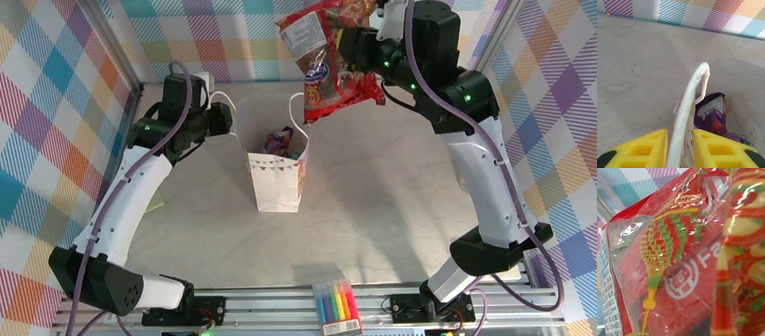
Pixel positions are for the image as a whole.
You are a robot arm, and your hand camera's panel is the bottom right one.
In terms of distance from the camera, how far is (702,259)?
64mm

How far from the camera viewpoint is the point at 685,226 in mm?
72

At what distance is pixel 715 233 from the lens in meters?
0.07

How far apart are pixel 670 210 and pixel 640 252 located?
1.6 centimetres

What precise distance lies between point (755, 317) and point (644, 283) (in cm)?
2.9

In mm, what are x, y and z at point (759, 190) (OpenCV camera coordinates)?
(19, -15, 61)

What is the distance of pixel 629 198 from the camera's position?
2.572 ft

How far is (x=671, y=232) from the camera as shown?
0.241ft

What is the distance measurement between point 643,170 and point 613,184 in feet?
0.49

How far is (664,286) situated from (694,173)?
0.04 metres

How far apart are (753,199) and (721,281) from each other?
0.02m

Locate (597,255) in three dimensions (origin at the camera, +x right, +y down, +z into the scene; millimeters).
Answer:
(-277, 12, 866)

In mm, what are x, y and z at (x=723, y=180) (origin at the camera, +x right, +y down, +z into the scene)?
(12, -21, 74)

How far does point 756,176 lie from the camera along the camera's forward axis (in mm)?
63

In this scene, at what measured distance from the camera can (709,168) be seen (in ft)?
0.26

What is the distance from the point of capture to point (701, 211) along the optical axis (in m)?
0.07

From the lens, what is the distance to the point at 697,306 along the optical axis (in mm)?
60

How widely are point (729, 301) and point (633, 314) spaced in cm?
2.6
